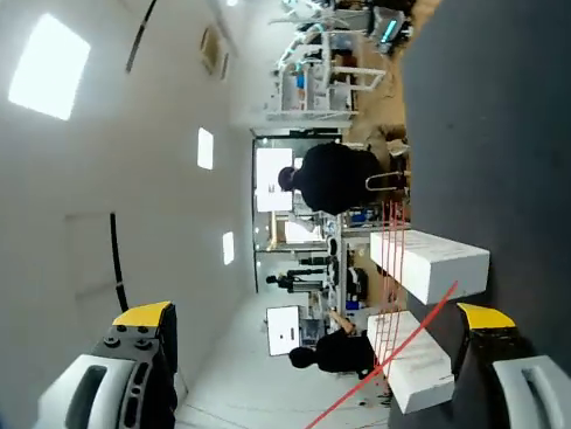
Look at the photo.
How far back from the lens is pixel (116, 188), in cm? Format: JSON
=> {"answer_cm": 178.0}
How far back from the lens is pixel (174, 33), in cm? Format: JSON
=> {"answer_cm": 218.8}
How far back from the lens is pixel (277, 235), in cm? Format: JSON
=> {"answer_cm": 632.5}
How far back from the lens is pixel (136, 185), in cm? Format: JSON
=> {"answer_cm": 208.8}
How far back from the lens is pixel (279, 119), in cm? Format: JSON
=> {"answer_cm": 473.9}
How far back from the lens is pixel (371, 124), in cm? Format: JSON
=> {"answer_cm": 335.7}
